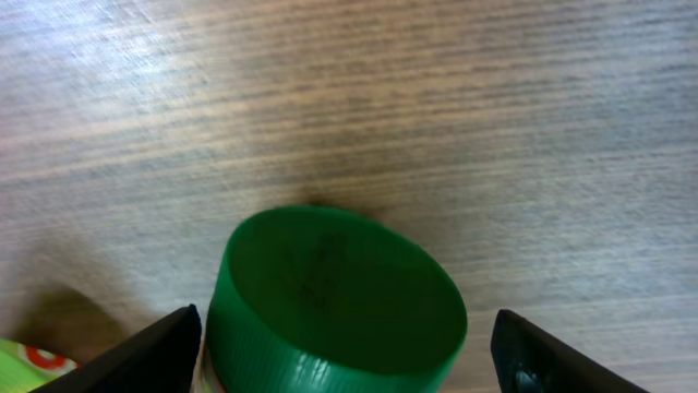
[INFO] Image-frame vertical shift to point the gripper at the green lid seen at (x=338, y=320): up
